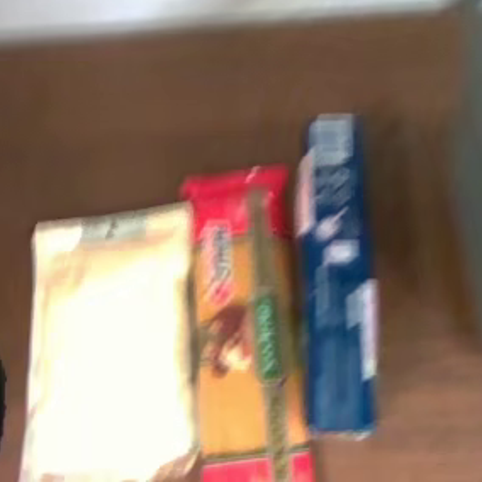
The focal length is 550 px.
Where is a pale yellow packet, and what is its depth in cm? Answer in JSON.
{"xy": [111, 338], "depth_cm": 48.6}
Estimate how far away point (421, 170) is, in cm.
56.3
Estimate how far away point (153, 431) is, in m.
0.451
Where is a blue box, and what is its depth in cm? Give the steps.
Location: (336, 270)
Edges: (330, 114), (345, 433)
Apparent size = sqrt((345 - 330)^2 + (433 - 114)^2) = 319 px
Actual size: about 26.7 cm
Depth = focal length * actual size / apparent size = 550 * 26.7 / 319 = 46.0 cm
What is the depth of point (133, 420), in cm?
45.6
